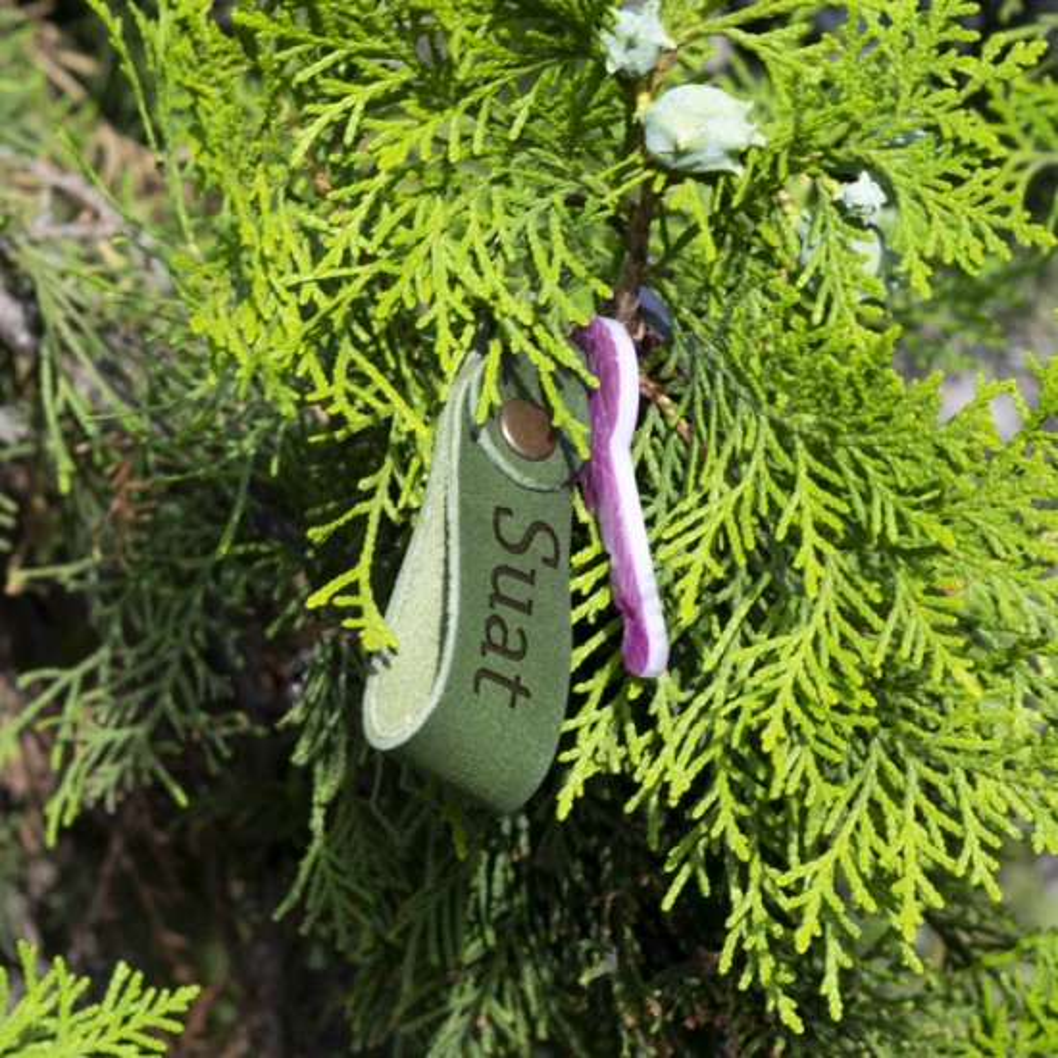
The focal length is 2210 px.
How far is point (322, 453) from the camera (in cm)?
49.7
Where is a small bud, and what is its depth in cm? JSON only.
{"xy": [699, 129], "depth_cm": 39.2}
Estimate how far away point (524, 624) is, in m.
0.399
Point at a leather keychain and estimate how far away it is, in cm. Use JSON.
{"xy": [483, 597], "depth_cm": 39.4}
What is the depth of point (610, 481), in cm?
40.6
